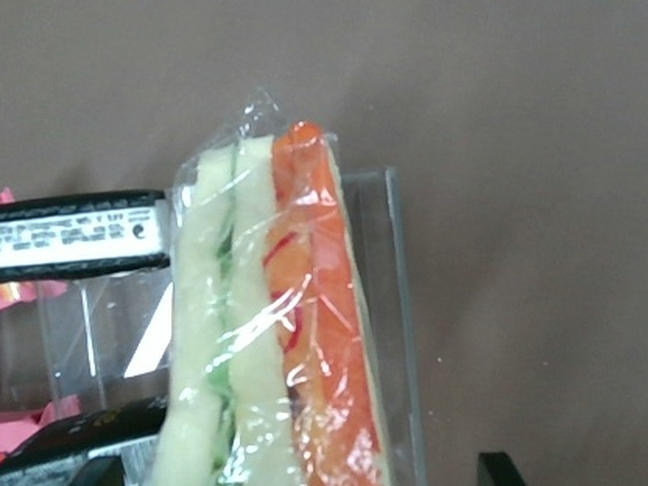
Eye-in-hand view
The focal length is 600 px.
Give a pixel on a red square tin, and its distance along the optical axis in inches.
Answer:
The camera can't see the red square tin from here.
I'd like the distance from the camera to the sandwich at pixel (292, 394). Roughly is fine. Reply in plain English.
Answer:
It's about 5 in away.
